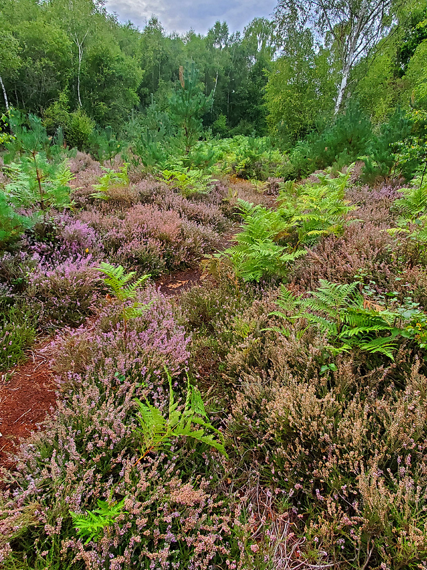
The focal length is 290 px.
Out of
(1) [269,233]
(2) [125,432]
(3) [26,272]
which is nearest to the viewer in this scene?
(2) [125,432]

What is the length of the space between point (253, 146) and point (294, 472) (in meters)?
13.1

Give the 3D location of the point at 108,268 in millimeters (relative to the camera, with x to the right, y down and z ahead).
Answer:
(-905, -143, 2450)

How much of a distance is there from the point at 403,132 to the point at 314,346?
6.50 metres

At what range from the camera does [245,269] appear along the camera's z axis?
138 inches

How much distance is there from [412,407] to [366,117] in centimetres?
992

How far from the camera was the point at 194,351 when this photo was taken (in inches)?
95.9

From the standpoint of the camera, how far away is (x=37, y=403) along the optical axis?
2.07 metres

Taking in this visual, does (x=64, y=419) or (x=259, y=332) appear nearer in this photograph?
(x=64, y=419)

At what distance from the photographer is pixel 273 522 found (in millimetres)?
1478

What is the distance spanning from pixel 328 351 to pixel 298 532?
1.10 m

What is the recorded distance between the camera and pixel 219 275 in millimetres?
3674

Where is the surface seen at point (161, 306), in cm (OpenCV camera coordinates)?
(-52, 22, 288)

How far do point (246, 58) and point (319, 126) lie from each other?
131 ft

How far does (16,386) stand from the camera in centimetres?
219

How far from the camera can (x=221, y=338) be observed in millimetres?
2554

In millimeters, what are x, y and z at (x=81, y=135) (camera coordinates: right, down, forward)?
(-8798, -9898, 18851)

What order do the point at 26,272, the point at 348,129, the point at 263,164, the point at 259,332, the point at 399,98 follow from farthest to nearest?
1. the point at 399,98
2. the point at 263,164
3. the point at 348,129
4. the point at 26,272
5. the point at 259,332

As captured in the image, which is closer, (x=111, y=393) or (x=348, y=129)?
(x=111, y=393)

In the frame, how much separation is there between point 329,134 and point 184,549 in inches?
386

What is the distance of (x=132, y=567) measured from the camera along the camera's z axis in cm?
130

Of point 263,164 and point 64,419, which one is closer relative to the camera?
point 64,419

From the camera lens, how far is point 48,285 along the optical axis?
3.02m
